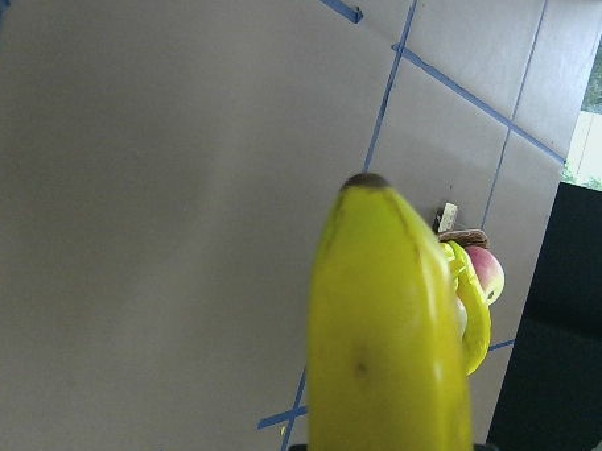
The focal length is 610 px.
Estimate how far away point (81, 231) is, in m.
0.382
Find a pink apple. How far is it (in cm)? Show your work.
Position in the image: (487, 267)
Endpoints: (479, 247), (499, 295)
Size in pixels = √((499 − 479)² + (295 − 247)²) = 52 px
True size ≈ 7.1 cm
Distance = focal length × true size ÷ size in pixels = 610 × 7.1 ÷ 52 = 83.3 cm
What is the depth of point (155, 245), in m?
0.432
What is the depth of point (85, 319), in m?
0.398
